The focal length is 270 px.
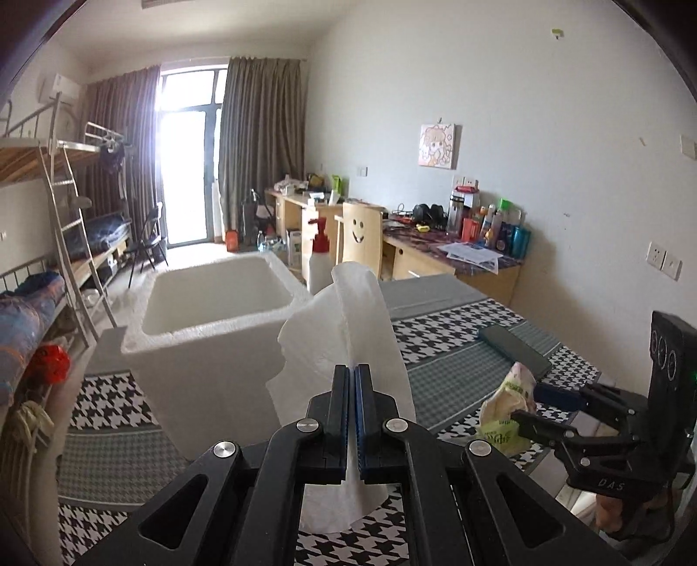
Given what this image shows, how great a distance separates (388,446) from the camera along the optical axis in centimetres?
7.3

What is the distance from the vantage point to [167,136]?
7.916 feet

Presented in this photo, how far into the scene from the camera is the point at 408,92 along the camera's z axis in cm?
145.8

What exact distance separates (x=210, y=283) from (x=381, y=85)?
227.5 centimetres

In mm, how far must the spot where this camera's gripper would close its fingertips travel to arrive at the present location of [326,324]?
28

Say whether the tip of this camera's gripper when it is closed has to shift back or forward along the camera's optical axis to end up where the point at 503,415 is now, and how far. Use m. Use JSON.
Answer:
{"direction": "forward", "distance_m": 0.022}

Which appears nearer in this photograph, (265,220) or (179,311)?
(179,311)

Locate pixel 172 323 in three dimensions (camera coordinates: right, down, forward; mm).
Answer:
(-217, 25, 276)

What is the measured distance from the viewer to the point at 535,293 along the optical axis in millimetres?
1087

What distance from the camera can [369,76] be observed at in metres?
1.753

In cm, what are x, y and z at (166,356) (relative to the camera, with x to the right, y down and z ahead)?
(-13.5, 3.9, 16.1)

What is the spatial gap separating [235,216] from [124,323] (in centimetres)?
212.5

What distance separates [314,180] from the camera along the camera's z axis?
2811mm

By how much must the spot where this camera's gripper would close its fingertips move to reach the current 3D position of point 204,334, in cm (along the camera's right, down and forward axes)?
(-10.6, -1.2, 4.4)

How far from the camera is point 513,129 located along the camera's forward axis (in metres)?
0.945

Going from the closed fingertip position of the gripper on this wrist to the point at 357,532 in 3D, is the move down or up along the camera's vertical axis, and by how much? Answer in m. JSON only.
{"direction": "down", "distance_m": 0.176}

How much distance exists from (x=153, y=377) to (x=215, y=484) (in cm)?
16.2

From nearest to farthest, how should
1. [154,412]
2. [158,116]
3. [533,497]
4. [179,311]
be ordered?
[533,497] → [154,412] → [179,311] → [158,116]

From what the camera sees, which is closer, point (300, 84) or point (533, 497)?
point (533, 497)

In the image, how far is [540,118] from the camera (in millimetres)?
792

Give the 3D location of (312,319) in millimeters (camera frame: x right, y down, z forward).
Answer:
(-20, 8, 140)

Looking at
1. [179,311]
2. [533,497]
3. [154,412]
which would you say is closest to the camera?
[533,497]

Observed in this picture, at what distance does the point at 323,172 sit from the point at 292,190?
1.762 feet

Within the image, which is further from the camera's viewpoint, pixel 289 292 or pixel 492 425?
pixel 289 292

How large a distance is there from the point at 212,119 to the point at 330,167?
191.9 centimetres

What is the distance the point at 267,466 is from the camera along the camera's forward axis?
2.30 inches

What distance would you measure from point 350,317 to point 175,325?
0.265m
